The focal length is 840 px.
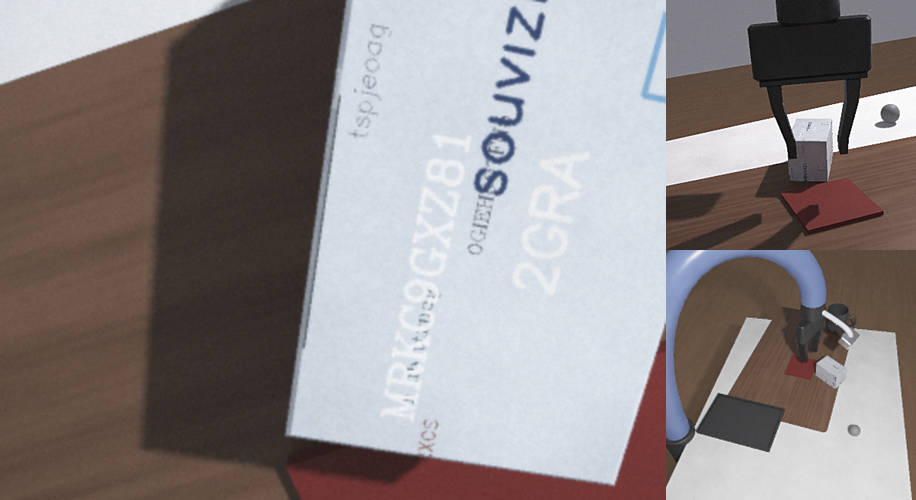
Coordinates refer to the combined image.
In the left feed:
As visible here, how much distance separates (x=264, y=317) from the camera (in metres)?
0.181

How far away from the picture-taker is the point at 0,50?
17.1cm

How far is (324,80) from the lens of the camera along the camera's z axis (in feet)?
0.538

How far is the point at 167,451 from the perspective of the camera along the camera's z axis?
0.194 meters

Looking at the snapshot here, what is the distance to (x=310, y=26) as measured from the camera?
161 millimetres

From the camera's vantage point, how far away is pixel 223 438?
19.2 cm

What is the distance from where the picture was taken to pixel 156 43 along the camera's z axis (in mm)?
166

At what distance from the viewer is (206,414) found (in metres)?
0.190

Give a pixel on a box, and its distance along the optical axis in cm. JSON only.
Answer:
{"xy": [519, 166], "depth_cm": 10.7}
